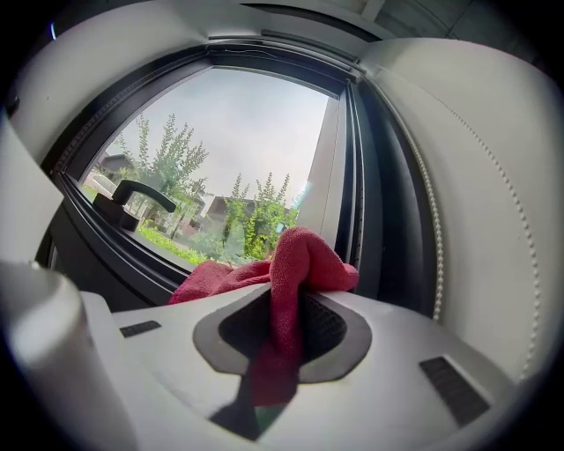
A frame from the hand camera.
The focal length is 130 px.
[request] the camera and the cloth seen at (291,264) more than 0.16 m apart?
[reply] No.
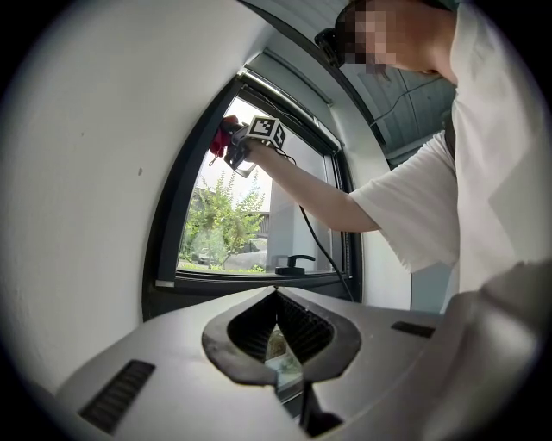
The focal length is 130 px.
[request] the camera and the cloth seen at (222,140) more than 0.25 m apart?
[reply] Yes.
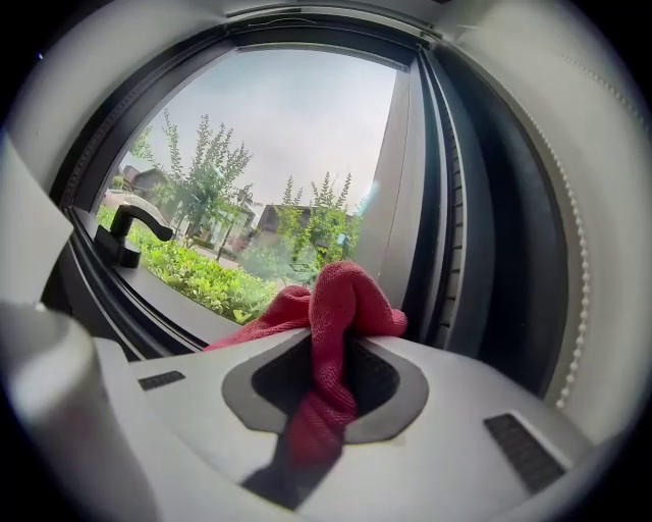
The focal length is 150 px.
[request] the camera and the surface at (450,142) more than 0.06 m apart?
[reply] Yes.
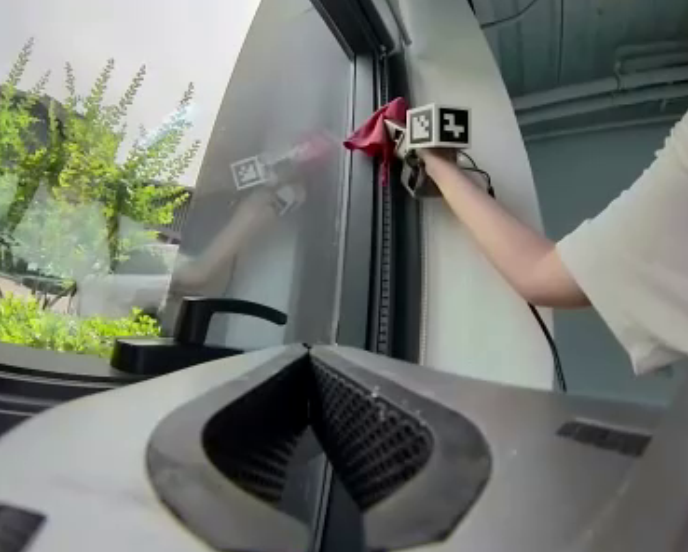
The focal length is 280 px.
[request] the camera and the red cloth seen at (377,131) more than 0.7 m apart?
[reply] No.
